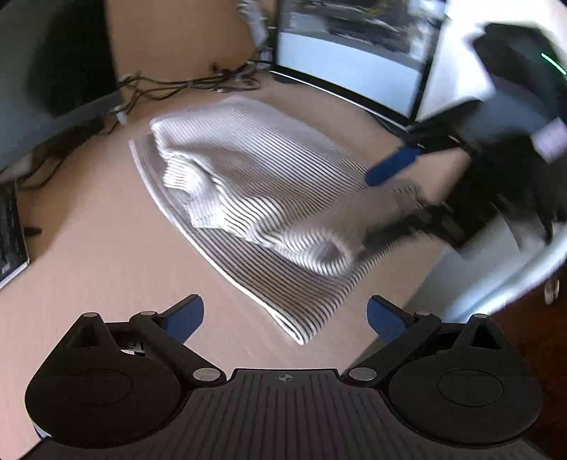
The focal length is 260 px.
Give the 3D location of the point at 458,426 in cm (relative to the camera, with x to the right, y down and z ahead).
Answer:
(3.7, 4.1, 3.6)

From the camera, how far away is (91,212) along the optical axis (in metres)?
0.251

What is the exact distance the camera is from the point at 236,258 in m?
0.223

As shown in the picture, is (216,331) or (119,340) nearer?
(119,340)

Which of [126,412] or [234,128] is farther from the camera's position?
[234,128]

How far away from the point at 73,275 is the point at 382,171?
0.321 metres

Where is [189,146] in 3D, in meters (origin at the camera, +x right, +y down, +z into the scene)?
(-0.112, -0.102, 0.284)

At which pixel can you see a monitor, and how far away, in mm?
(351,67), 410 mm

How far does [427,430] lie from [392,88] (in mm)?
466

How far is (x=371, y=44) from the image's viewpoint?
362 millimetres

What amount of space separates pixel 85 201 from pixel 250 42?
0.530m

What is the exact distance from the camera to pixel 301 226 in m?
0.210

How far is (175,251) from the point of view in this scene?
22.7 centimetres

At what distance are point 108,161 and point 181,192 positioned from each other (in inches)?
6.59

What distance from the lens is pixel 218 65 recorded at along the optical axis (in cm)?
51.5

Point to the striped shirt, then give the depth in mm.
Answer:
(262,198), 231 mm

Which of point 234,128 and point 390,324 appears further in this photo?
point 234,128

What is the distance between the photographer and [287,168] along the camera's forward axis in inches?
10.53

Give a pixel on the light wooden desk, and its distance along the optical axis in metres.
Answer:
[89, 248], 0.218 metres

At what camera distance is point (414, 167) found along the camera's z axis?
1.117ft
